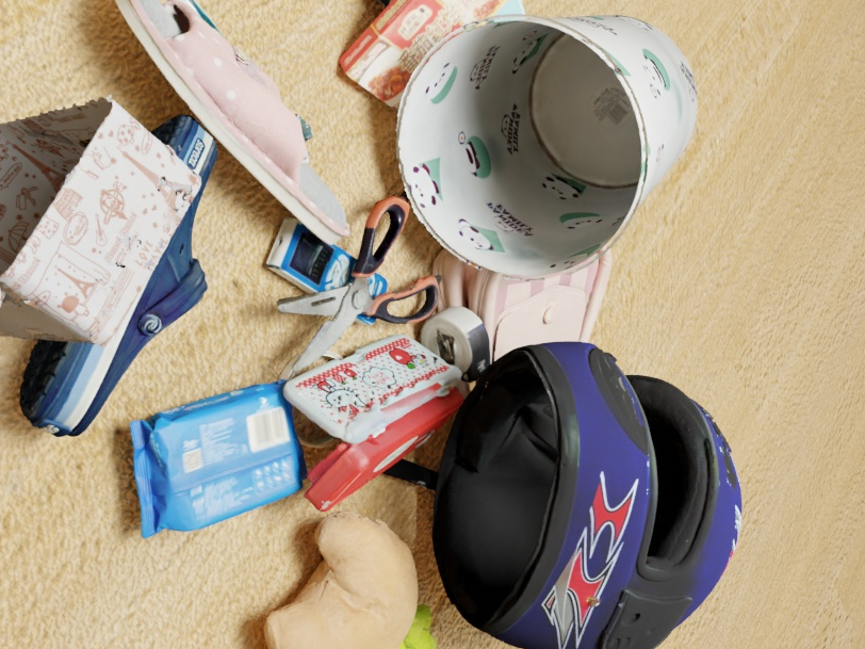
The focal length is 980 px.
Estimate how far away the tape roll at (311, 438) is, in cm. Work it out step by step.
Opposite edges: (326, 351), (320, 449)
Physical size ≈ 8.7 cm
Apparent size = √((326 − 320)² + (449 − 351)²) = 98 px
Depth = focal length × physical size ÷ apparent size = 980 × 8.7 ÷ 98 = 87.0 cm
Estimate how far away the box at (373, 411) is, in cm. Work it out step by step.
Opposite edges: (304, 495), (464, 384)
Physical size ≈ 17.0 cm
Apparent size = √((464 − 304)² + (495 − 384)²) = 195 px
Depth = focal length × physical size ÷ apparent size = 980 × 17.0 ÷ 195 = 85.4 cm
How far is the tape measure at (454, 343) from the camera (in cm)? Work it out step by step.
Opposite edges: (431, 316), (489, 365)
Physical size ≈ 7.3 cm
Apparent size = √((489 − 431)² + (365 − 316)²) = 76 px
Depth = focal length × physical size ÷ apparent size = 980 × 7.3 ÷ 76 = 94.1 cm
